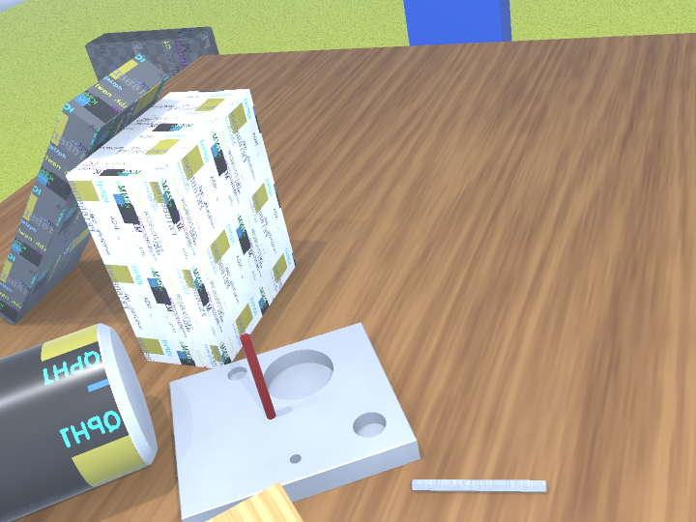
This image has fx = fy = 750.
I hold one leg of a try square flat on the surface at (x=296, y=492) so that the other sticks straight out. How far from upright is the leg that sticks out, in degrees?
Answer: 90°.
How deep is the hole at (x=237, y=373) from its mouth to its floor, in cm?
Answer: 0.4 centimeters.
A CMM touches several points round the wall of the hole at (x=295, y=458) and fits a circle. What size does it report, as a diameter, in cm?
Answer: 0.6 centimeters.
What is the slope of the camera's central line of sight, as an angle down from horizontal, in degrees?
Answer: 33°.
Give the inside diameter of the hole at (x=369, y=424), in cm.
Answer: 1.6 centimeters.
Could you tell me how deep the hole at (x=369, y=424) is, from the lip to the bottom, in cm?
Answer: 0.8 centimeters.
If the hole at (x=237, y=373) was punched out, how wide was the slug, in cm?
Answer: 1.1 centimeters.
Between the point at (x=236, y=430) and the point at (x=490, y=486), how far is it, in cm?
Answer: 12.6 centimeters.
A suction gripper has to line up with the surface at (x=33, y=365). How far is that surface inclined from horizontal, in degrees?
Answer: 6°.
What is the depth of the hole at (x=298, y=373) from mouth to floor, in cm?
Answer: 1.0 centimeters.
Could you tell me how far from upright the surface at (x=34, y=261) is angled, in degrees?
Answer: 1°.
